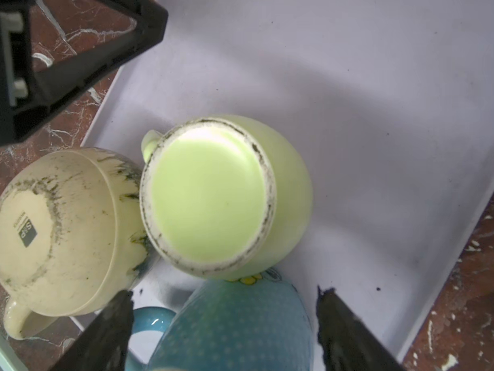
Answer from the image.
Determine the lateral and vertical displacement of the end effector required to align it with the blue mug at (234, 335) in the gripper frame.
a. 0.3in to the right and 1.2in down b. 0.3in to the right and 1.2in up
a
What's the remaining forward stroke to the blue mug at (234, 335) (inches)?
0.3in
